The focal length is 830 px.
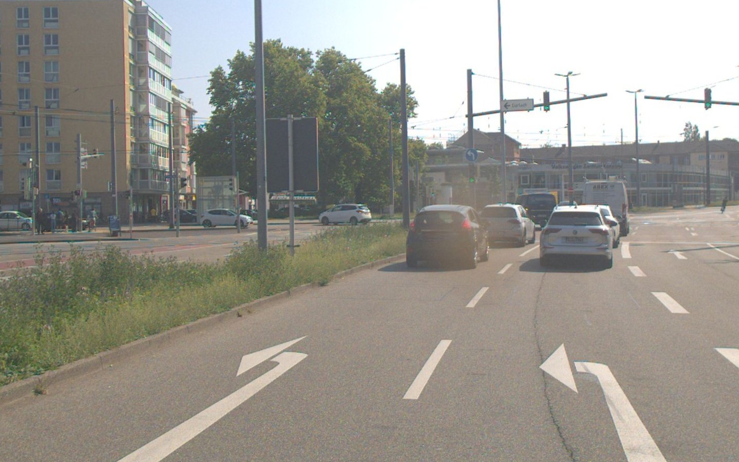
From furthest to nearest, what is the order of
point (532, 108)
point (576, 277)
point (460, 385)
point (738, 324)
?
point (532, 108) → point (576, 277) → point (738, 324) → point (460, 385)

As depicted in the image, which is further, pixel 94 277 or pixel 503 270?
pixel 503 270

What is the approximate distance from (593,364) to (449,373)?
59.8 inches

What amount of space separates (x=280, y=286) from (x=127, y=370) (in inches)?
227

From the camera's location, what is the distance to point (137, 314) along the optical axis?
898 centimetres

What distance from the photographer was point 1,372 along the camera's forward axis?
6.68 m

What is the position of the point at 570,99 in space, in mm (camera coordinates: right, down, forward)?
(8999, -5605, 36949)

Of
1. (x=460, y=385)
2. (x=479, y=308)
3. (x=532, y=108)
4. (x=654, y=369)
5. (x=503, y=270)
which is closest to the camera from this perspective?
(x=460, y=385)

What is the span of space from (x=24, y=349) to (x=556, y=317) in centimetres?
673

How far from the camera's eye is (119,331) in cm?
847

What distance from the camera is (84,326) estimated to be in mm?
8673

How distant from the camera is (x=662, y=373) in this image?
766 centimetres

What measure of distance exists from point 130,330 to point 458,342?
356 cm

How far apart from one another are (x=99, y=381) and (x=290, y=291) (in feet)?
21.2

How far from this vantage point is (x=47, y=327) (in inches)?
328

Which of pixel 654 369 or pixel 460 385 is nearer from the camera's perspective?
pixel 460 385

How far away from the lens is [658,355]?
8.55 m

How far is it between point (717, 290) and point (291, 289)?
7560mm

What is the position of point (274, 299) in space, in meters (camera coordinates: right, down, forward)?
(-1.47, 1.01, 12.93)

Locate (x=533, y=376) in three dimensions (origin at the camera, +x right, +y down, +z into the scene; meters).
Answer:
(1.45, 1.23, 7.40)

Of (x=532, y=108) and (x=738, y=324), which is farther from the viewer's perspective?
(x=532, y=108)

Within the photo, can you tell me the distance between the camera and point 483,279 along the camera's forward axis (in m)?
16.7

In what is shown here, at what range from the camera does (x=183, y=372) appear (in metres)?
7.66
